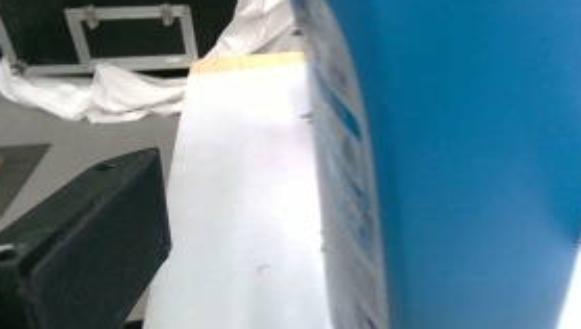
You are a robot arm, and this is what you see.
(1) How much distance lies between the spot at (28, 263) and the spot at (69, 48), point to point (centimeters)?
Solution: About 205.0 cm apart.
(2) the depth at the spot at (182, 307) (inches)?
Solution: Close to 9.7 in.
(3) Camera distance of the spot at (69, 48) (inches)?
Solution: Its depth is about 74.2 in.
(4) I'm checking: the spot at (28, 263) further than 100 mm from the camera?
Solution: no
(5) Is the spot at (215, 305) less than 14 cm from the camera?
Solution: no
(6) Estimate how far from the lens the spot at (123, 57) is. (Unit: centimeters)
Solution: I'd say 192.3 cm.
